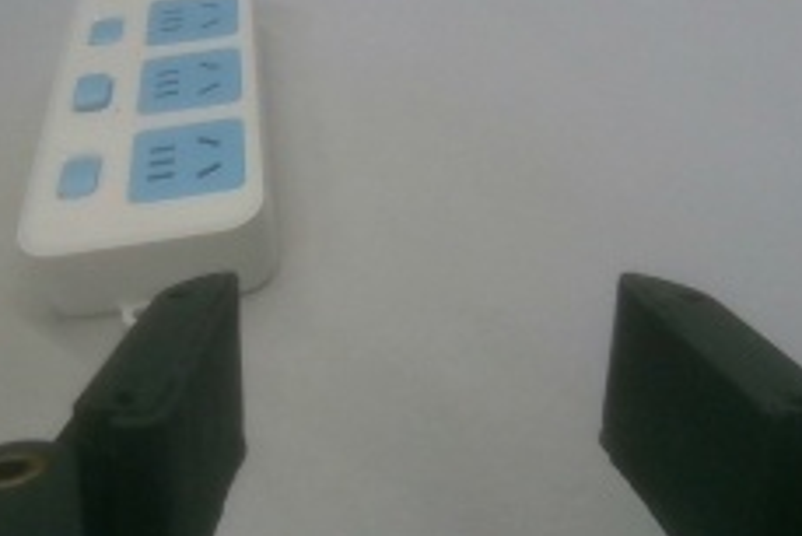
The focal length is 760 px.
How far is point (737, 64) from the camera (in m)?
0.293
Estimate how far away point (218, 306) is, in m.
0.091
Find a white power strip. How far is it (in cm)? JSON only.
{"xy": [145, 215], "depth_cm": 21.4}
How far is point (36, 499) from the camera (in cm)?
6.3
